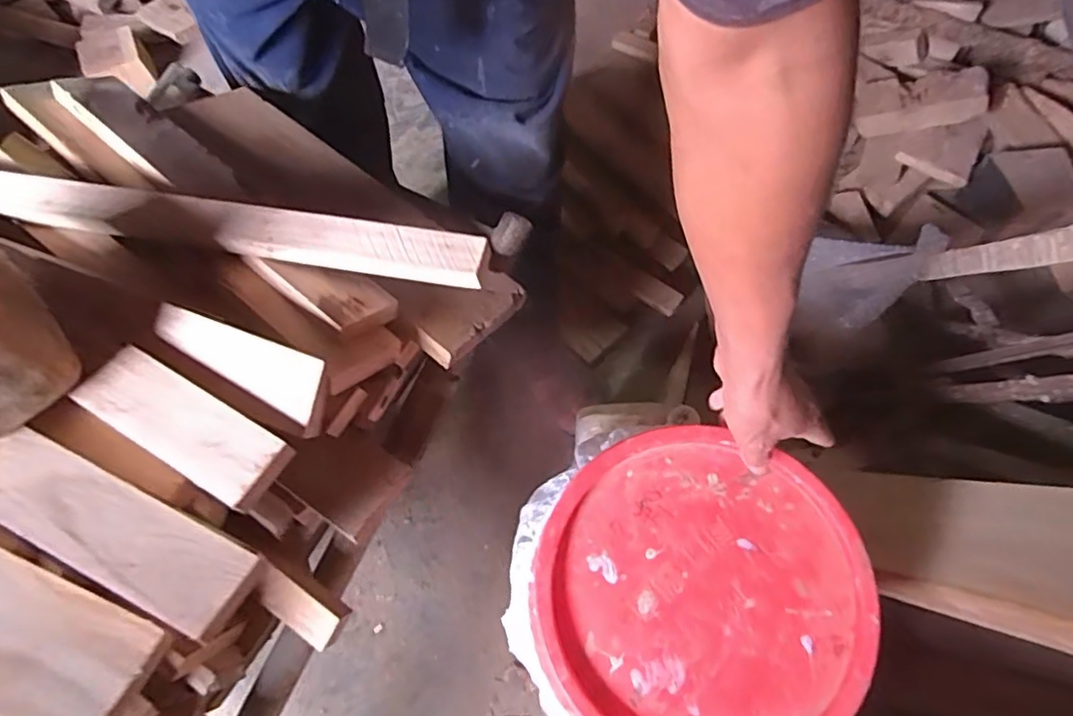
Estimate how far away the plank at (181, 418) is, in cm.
41.0
